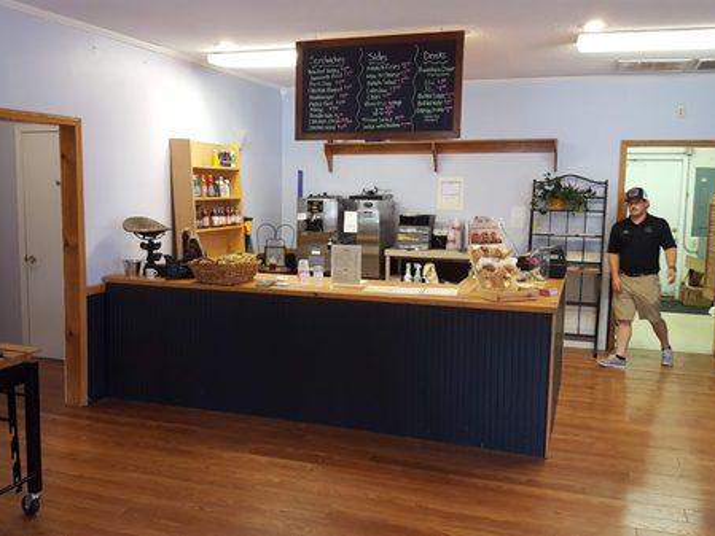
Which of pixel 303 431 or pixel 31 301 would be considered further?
pixel 31 301

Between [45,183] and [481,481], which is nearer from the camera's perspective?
[481,481]

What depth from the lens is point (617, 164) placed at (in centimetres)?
667

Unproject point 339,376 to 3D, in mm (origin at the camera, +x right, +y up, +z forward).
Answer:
(-110, -671, 4367)

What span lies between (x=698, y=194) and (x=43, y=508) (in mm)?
9080

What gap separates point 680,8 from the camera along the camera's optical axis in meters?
4.02

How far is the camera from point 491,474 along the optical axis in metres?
3.81

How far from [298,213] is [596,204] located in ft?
9.23

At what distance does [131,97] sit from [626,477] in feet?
13.0

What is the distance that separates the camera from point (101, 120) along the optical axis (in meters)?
4.65

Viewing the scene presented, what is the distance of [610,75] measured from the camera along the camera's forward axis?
257 inches

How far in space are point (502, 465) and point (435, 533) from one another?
93 centimetres

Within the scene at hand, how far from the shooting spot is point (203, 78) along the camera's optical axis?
5821mm

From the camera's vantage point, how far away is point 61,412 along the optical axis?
4.60 metres

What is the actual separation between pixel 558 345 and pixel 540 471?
1.09 meters

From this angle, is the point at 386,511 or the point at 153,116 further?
the point at 153,116

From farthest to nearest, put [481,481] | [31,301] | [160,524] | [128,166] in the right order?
[31,301]
[128,166]
[481,481]
[160,524]

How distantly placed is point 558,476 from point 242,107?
4.33 m

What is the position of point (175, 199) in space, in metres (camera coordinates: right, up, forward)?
(-1.42, 0.54, 5.45)

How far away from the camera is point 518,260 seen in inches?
193

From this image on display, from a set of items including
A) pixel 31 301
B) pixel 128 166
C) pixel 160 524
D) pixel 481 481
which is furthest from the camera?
pixel 31 301

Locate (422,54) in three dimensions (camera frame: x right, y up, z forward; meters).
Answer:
(0.39, 1.29, 4.30)

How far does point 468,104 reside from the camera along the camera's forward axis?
6955 millimetres
